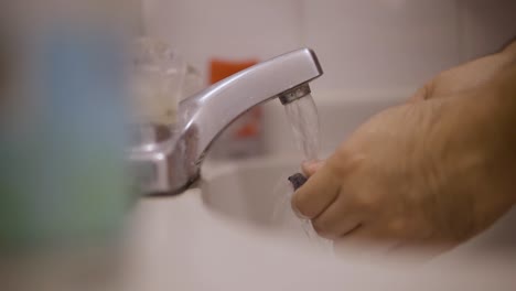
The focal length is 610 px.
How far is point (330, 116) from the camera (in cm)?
62.2
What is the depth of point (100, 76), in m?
0.285
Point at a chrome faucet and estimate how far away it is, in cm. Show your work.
Pixel: (216, 117)
Edges: (137, 181), (311, 51)
Apparent size = √((311 - 137)² + (181 - 51)²) = 217 px
True size ≈ 15.0 cm
Distance from the camera = focal length × true size / apparent size = 610 × 15.0 / 217 = 42.2 cm
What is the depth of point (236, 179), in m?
0.550
